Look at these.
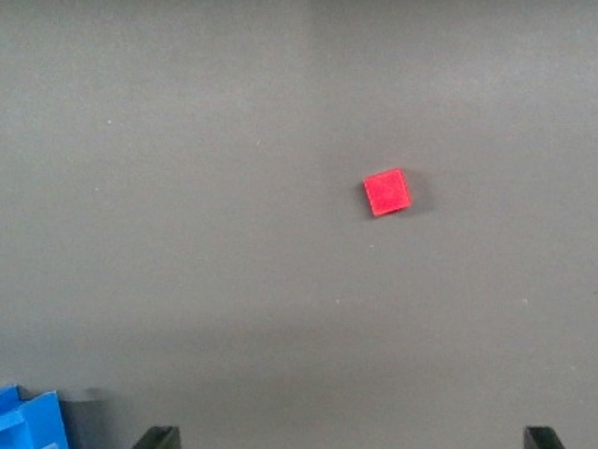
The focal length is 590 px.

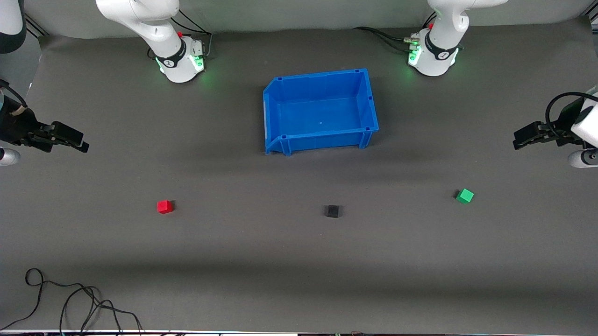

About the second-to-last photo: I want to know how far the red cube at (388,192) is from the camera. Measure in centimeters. The range from the camera to the red cube at (388,192) is 57.8 cm.
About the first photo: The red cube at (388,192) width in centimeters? The real-world width of the red cube at (388,192) is close to 4.3 cm.
